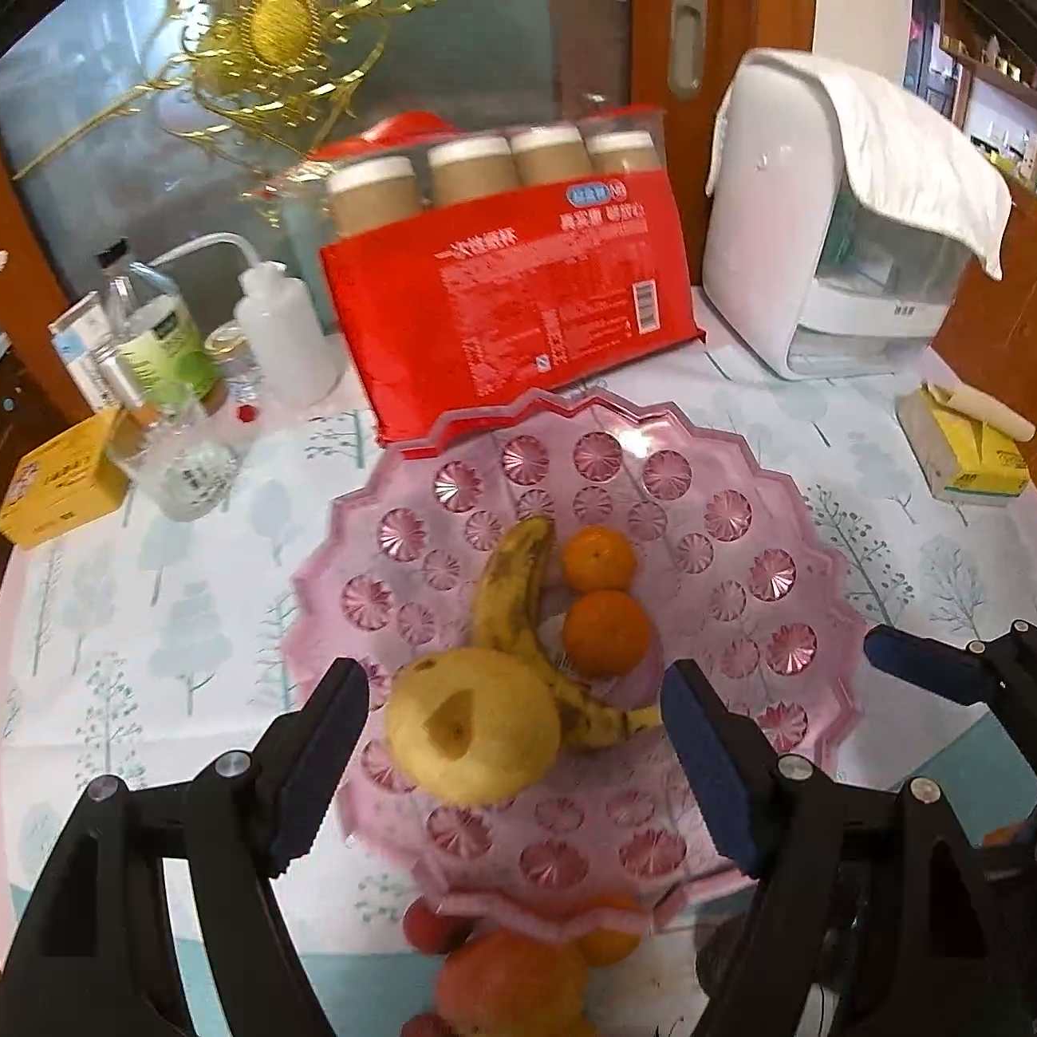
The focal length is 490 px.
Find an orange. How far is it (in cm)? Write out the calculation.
Position in the image: (606, 632)
Endpoints: (606, 589), (606, 676)
Size in the image = 676 - 589 = 87 px
Actual size: about 4.4 cm
Distance from the camera = focal length * actual size / size in the image = 490 * 4.4 / 87 = 24.8 cm
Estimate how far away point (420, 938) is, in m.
0.171
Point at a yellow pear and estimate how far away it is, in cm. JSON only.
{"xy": [473, 722], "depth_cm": 17.5}
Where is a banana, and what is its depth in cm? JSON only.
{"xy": [504, 613], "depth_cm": 24.6}
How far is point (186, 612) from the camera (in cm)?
29.3
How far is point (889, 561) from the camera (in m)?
0.284
